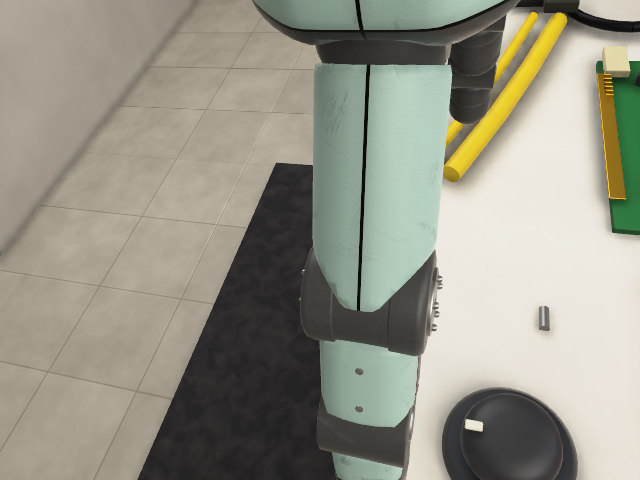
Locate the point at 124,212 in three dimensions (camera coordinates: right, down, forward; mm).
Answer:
(-707, -99, 1849)

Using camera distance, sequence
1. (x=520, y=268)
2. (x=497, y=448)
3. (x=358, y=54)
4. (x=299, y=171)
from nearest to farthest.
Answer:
(x=358, y=54)
(x=497, y=448)
(x=520, y=268)
(x=299, y=171)

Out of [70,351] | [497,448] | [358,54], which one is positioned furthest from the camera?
[70,351]

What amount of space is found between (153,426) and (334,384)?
53.16 inches

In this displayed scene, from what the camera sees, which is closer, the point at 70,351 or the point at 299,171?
the point at 70,351

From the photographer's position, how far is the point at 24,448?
134.3cm

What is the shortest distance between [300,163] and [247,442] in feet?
3.273

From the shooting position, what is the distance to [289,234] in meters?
1.641

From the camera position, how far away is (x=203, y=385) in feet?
4.458

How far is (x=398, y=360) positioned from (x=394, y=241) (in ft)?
0.102

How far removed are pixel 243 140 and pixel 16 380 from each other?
1114mm

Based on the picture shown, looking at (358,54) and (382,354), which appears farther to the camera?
(382,354)

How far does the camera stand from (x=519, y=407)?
16.63 inches

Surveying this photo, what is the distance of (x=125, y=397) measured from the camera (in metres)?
1.390

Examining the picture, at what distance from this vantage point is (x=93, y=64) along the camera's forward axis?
2134 millimetres

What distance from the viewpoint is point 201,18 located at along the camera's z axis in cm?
268.7

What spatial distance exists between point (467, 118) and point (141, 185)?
1.834 metres

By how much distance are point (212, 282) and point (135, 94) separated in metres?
1.195

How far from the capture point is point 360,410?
129 mm

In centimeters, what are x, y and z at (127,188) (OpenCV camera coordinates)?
(-72.6, -19.4, 192.9)

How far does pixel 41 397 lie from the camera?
143.0 cm

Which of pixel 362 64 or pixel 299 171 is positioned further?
pixel 299 171

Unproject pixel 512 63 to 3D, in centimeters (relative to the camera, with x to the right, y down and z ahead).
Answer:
(29.5, -27.0, 78.3)
